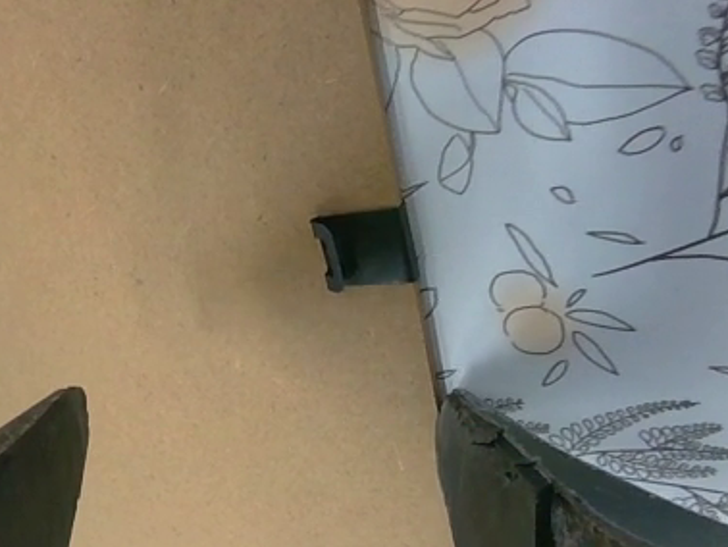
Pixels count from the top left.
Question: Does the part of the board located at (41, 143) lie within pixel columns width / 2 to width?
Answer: no

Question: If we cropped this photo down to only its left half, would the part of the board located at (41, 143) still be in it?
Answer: yes

